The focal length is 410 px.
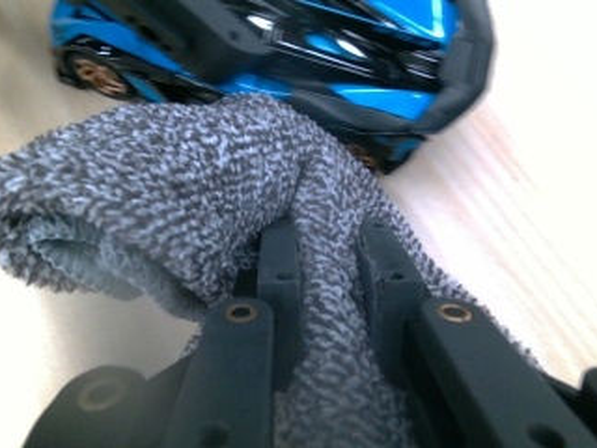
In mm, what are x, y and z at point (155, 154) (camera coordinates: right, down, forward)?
(-23, -11, 65)

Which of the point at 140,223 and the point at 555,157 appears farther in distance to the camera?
the point at 555,157

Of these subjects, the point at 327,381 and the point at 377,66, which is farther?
the point at 377,66

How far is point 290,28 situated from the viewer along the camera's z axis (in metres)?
0.12

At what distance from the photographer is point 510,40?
164 mm

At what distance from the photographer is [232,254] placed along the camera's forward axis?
0.247ft

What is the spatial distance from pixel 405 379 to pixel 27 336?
0.11 m

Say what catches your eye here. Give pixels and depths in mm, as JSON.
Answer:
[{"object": "car", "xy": [331, 56], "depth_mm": 120}, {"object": "bunched grey terry cloth", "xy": [163, 196], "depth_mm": 64}]

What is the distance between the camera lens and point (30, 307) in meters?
0.12

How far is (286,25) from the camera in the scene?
0.396 feet

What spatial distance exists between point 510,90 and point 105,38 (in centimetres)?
14.4

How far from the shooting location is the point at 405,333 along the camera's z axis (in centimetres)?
7.1

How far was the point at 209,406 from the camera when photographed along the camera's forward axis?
0.05 meters

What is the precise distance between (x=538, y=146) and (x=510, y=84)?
0.03m

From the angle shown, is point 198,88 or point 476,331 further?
point 198,88

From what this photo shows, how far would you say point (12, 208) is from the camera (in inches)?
2.42

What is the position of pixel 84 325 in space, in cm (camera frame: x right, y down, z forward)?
(-6.4, 3.0, 11.9)

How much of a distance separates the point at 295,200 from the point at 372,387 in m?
0.04
